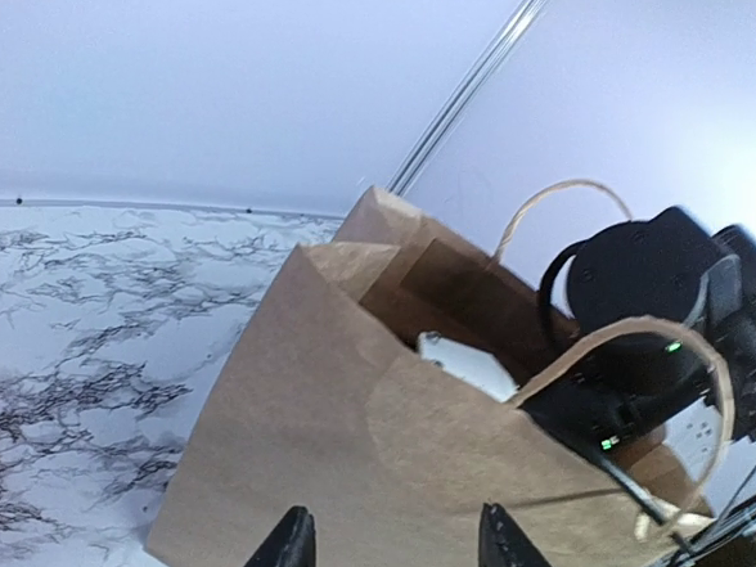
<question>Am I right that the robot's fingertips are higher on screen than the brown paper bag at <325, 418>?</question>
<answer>No.</answer>
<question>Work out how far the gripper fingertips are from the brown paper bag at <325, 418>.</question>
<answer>Around 67 mm to the brown paper bag at <325, 418>.</answer>
